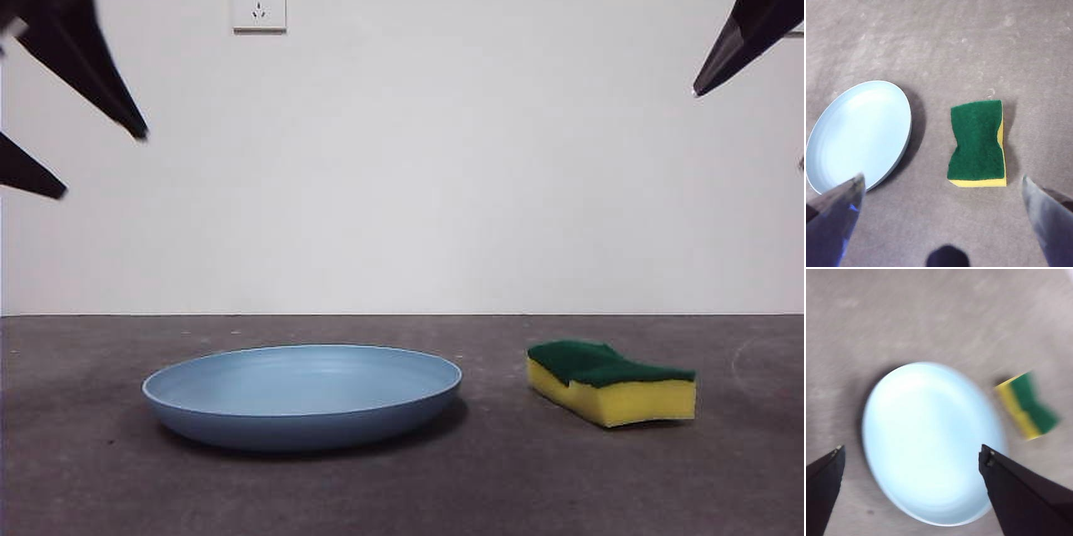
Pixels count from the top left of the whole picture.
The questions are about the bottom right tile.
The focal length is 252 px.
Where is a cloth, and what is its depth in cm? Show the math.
Position in the image: (1028, 404)
Edge pixels: (1010, 378), (1045, 433)
Span in pixels = sqrt((1045 - 1010)**2 + (433 - 378)**2) = 65 px
True span ~ 10.2 cm
Distance = focal length * true span / span in pixels = 252 * 10.2 / 65 = 39.5 cm
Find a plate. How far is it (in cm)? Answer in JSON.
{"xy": [933, 442], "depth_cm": 33.0}
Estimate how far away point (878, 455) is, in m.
0.288
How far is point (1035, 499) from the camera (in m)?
0.084
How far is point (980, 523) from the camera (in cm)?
32.0
